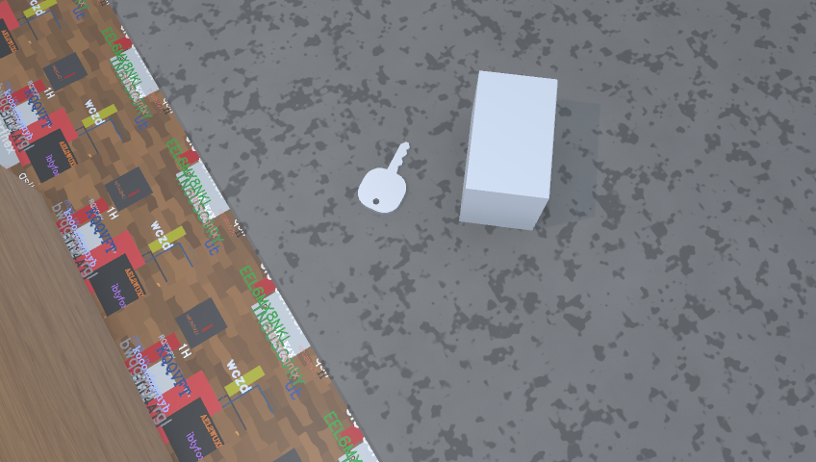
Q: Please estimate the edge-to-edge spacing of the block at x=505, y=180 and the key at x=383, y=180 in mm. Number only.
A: 34
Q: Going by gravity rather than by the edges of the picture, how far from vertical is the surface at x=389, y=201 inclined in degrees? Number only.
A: 90
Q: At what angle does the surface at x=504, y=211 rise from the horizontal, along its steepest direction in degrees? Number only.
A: 90
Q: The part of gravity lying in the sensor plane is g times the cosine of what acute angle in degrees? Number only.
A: 71
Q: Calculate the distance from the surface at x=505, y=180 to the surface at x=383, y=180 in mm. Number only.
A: 86
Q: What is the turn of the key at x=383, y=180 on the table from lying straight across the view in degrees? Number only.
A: 64
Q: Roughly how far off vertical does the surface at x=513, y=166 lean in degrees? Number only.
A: 90
